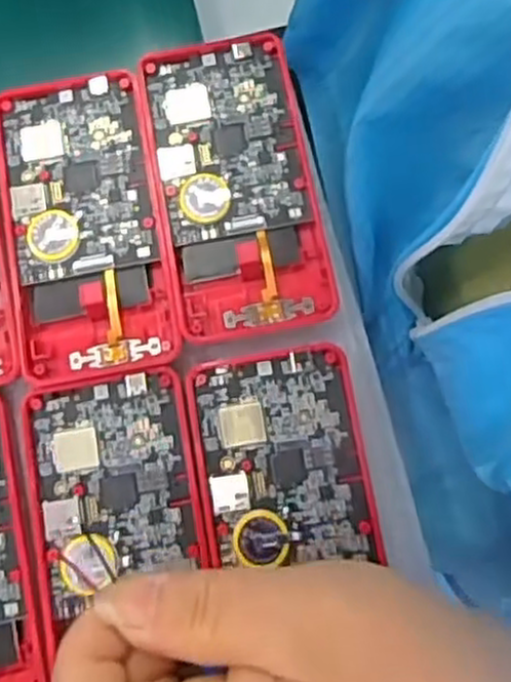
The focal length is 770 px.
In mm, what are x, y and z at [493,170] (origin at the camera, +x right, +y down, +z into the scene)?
(63, -46, 204)

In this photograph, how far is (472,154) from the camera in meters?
0.255

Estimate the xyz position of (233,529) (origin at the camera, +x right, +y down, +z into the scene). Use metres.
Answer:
(-0.009, 0.067, 0.294)

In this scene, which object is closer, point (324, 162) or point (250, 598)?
point (250, 598)

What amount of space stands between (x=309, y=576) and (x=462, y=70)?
0.150 metres

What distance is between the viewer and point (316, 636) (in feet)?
0.635

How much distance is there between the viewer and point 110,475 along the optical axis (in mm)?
297

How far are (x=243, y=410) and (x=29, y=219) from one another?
11.3 cm

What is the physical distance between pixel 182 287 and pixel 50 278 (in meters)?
0.052

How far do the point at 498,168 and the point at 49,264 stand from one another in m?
0.175

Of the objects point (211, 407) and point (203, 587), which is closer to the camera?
point (203, 587)

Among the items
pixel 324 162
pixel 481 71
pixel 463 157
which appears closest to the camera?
pixel 481 71

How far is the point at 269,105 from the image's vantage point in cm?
30.7

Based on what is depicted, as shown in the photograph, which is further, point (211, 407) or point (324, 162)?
point (324, 162)

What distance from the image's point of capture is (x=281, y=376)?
0.301 meters

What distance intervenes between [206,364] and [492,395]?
10.4cm

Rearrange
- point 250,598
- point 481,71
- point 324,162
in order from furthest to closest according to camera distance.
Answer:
point 324,162
point 481,71
point 250,598

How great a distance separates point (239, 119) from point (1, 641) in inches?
8.54

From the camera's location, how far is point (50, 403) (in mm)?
298

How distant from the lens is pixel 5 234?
0.299 m

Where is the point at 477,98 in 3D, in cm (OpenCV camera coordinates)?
(6.9, -7.6, 23.3)

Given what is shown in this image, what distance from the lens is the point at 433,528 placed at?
36.2 centimetres

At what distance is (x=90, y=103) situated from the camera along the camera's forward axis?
30.7 centimetres
